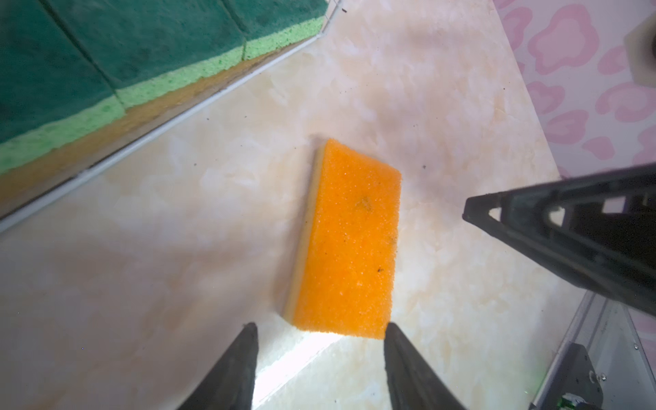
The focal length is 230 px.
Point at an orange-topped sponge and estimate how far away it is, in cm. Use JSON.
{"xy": [340, 294], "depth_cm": 14.2}
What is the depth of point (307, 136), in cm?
17.6
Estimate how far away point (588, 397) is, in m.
0.269
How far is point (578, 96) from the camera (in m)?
0.383
